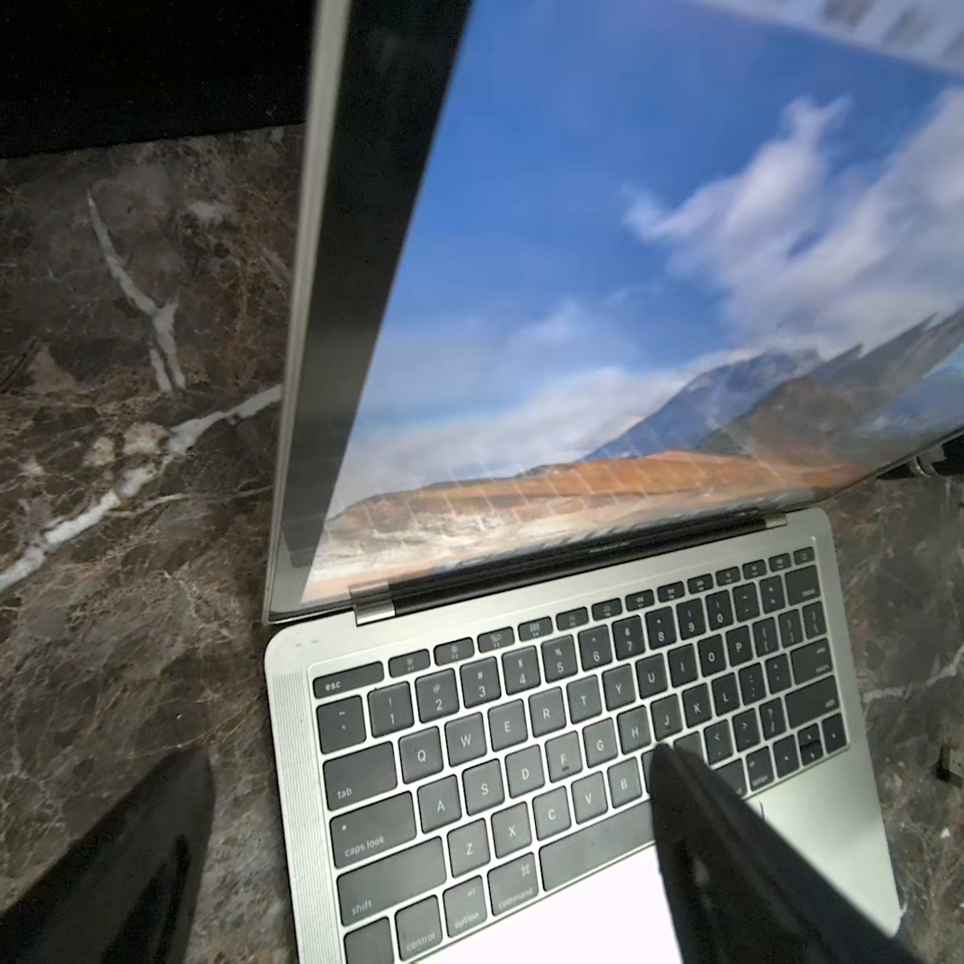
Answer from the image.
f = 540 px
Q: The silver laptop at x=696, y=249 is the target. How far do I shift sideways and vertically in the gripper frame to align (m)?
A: The gripper should go 0.039 metres to the right and 0.079 metres up.
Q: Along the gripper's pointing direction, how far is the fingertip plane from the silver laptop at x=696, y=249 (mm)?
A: Roughly 21 millimetres ahead of the tips.
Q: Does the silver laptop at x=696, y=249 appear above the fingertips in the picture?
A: Yes.
